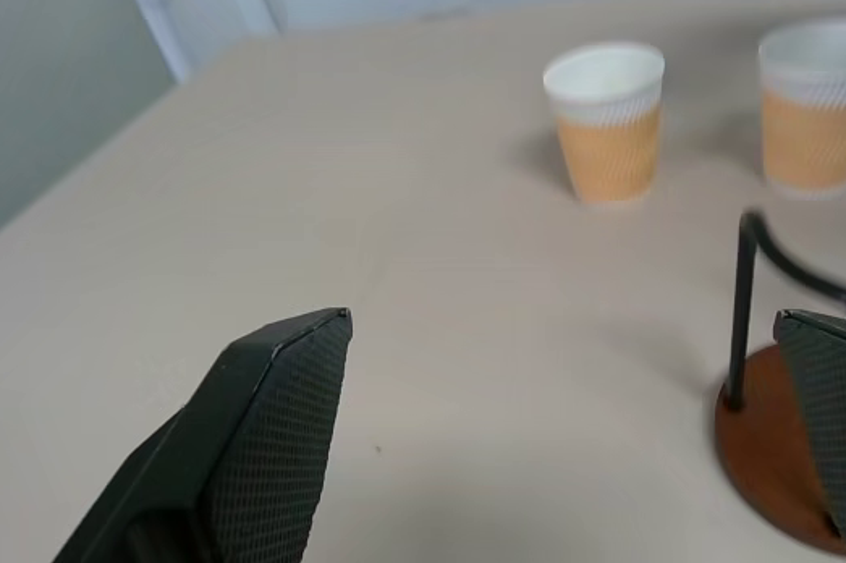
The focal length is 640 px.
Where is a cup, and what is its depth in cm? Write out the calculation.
Position in the image: (600, 136)
Opposite edges: (604, 44), (604, 201)
Apparent size = 201 - 44 = 157 px
Physical size ≈ 9.8 cm
Distance from the camera = focal length × physical size / apparent size = 640 × 9.8 / 157 = 39.9 cm
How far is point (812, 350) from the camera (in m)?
0.093
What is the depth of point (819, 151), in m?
0.362
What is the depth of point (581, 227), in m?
0.404
